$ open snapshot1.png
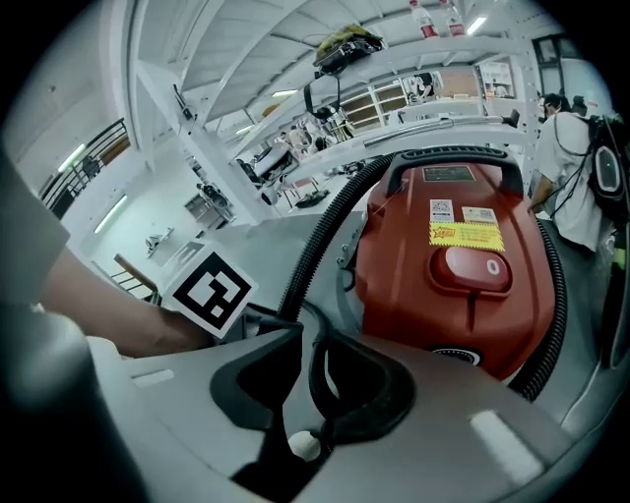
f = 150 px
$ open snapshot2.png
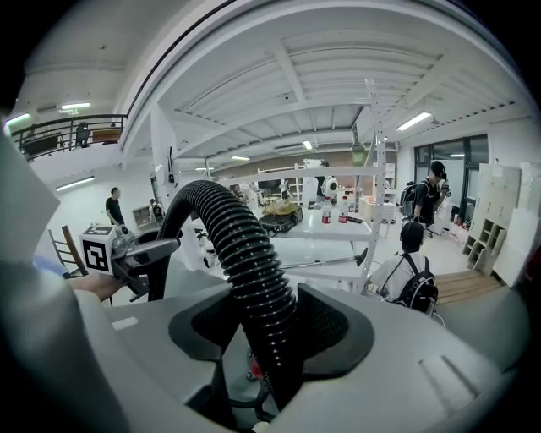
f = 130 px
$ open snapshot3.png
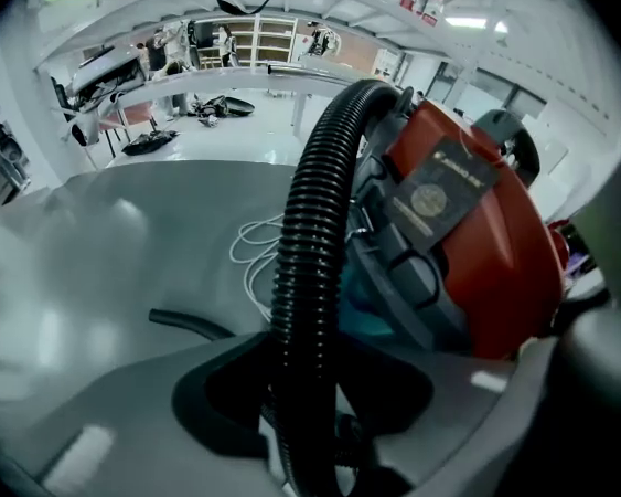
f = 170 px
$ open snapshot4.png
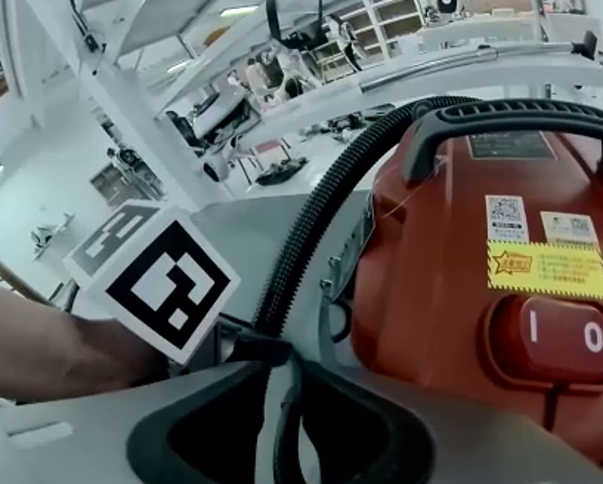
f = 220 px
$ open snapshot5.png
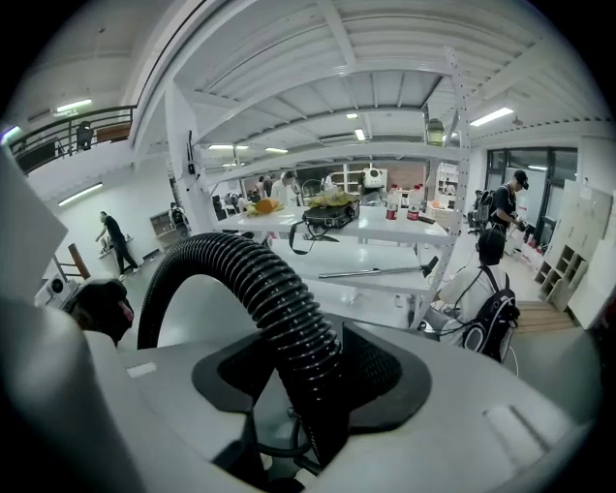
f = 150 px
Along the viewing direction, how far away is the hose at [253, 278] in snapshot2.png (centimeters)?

About 8.3 centimetres.

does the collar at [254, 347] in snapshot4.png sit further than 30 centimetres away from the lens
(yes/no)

No.

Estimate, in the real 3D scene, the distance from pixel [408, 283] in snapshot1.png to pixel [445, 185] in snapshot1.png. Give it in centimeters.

About 12.3 centimetres.

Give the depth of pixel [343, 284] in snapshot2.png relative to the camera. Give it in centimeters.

About 132.4 centimetres.

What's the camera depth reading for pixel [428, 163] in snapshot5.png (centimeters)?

About 86.5 centimetres.

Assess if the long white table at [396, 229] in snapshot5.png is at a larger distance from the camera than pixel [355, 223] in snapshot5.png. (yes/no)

No.

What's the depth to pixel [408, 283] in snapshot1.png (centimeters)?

About 9.4 centimetres.

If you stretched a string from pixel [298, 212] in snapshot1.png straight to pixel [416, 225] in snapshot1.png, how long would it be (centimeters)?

About 156.0 centimetres.

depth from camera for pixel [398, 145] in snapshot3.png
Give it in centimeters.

About 13.7 centimetres.

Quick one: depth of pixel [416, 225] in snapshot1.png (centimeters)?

About 11.4 centimetres.

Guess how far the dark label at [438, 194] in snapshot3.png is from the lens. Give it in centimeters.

About 9.9 centimetres.

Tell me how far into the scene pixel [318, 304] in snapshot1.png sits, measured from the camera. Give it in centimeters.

About 61.2 centimetres.

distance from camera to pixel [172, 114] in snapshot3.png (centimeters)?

About 133.6 centimetres.

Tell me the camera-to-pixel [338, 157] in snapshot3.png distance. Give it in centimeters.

About 9.5 centimetres.

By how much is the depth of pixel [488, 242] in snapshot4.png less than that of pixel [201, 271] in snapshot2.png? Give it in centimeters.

157.1 centimetres.

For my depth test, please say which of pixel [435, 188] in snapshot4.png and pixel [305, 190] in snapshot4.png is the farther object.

Pixel [305, 190] in snapshot4.png.

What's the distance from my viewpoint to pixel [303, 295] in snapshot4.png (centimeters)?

About 65.3 centimetres.

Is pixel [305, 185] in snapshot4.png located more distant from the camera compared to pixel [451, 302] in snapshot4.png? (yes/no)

Yes.

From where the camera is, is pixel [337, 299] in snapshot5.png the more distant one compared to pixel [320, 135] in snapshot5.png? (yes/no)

No.

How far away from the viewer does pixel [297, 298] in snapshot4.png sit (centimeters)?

About 65.7 centimetres.

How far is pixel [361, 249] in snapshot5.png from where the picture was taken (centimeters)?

About 130.5 centimetres.

